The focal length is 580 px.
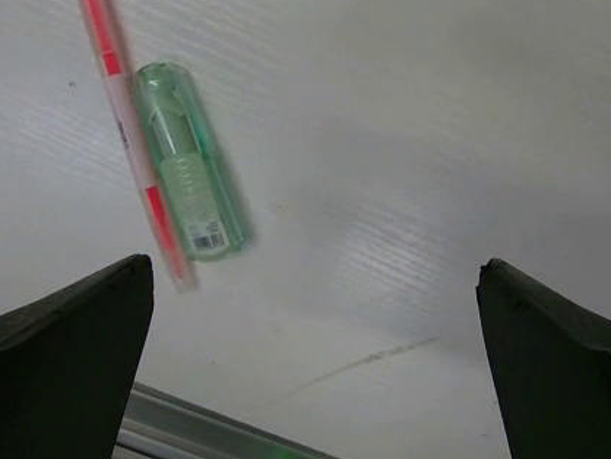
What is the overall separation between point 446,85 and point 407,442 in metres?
0.177

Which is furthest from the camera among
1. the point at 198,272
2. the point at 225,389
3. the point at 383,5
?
the point at 225,389

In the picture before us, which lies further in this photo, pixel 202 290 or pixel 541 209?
pixel 202 290

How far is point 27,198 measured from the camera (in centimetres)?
26.3

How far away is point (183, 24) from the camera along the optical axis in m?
0.222

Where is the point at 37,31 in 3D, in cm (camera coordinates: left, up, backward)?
(10.8, 8.0, -23.2)

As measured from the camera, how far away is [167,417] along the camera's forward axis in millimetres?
305

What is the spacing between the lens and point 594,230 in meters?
0.232

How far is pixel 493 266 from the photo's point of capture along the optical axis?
13.6 cm

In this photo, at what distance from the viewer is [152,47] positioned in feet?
0.747

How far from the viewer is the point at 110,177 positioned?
0.253 m

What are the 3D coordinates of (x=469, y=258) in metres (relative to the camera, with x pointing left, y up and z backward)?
(-0.071, -0.012, -0.244)

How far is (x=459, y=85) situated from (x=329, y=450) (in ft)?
0.636

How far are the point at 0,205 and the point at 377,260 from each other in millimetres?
173

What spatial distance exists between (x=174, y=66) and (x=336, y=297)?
0.121 m

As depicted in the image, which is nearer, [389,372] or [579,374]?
[579,374]

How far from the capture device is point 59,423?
104 mm

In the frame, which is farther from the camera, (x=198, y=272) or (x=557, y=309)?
(x=198, y=272)

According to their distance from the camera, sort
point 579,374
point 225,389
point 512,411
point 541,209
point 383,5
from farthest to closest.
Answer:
point 225,389
point 541,209
point 383,5
point 512,411
point 579,374

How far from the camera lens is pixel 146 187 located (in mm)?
247

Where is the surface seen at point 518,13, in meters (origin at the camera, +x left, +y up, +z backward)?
(-0.078, 0.079, -0.203)

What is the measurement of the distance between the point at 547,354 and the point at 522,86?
0.143 meters

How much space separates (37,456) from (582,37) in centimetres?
21.0
